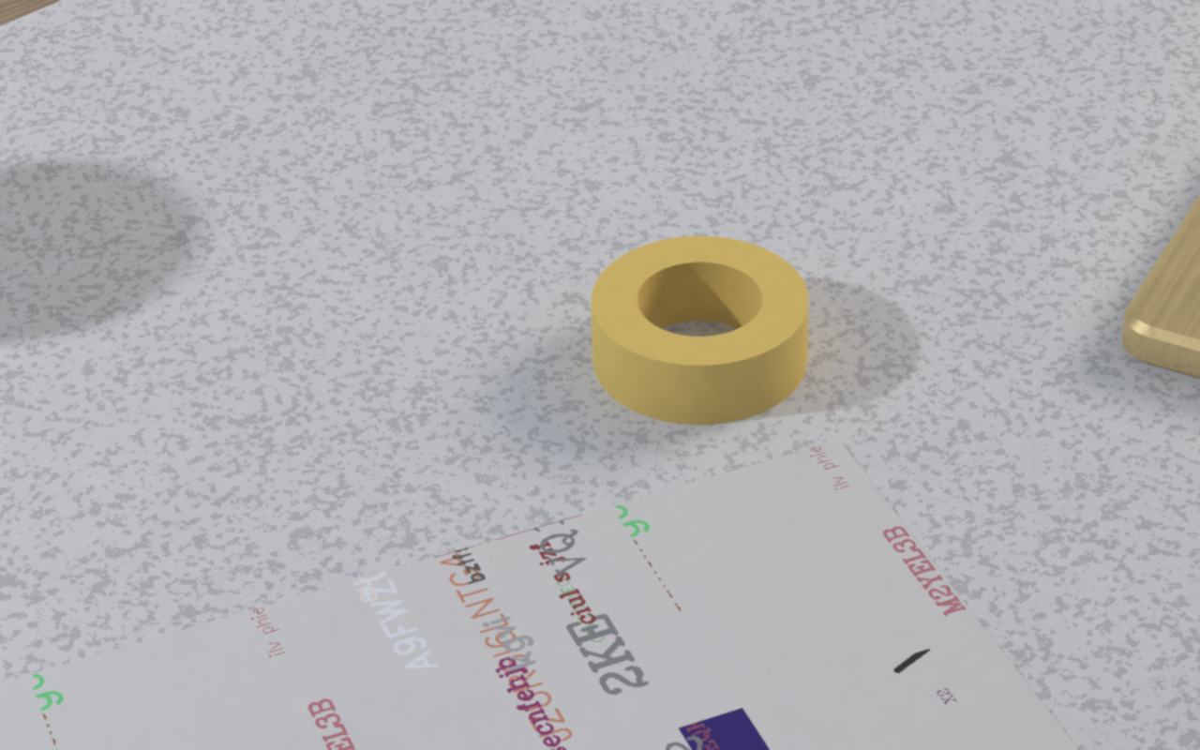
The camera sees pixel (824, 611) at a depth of 26.5 inches.
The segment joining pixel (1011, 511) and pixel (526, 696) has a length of 5.2 inches.
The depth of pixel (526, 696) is 25.8 inches.
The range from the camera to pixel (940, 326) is 29.9 inches.
